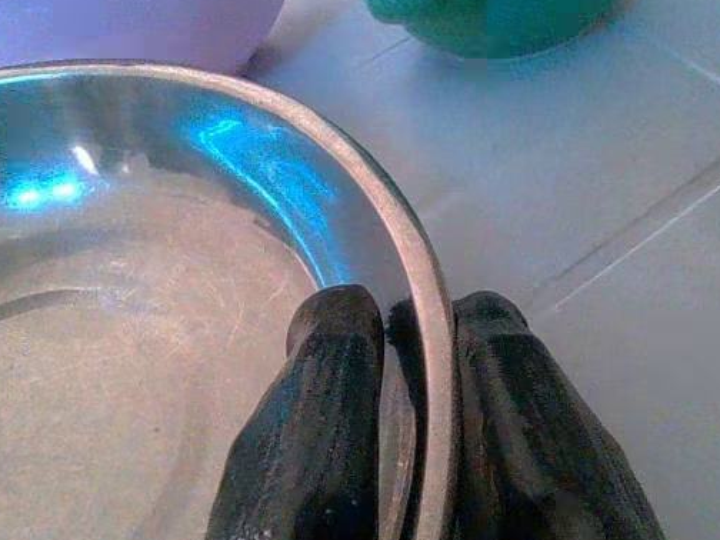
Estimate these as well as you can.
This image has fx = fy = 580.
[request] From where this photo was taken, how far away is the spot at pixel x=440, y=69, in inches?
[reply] 7.0 in
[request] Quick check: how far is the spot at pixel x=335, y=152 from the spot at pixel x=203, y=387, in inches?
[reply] 2.2 in
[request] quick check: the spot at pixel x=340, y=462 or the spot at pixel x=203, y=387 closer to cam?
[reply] The spot at pixel x=340, y=462
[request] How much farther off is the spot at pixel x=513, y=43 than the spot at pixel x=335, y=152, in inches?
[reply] 2.1 in
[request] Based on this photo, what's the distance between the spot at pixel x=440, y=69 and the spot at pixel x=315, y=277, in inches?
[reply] 3.5 in
